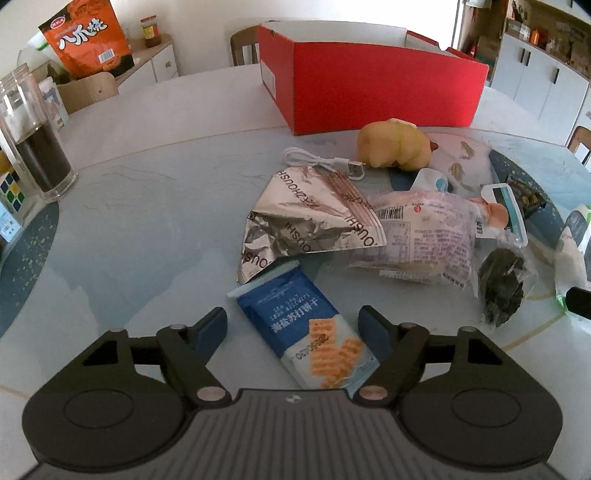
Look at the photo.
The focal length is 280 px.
The open red box at pixel (x=369, y=85) has a depth from the camera of 25.4 centimeters.
The silver foil bag at pixel (x=306, y=218) sits 16.1 centimeters from the camera.
Out of the blue-and-white cracker packet at pixel (x=314, y=339) and the yellow plush toy at pixel (x=395, y=147), closest to the camera is the blue-and-white cracker packet.
The dark green snack bag at pixel (x=502, y=284) appears at a camera distance of 14.1 centimeters.
The z-distance from the camera to the point at (x=446, y=267) is 15.1 centimeters.
From where the picture was taken, the point at (x=248, y=98) is about 37.0 centimeters away.
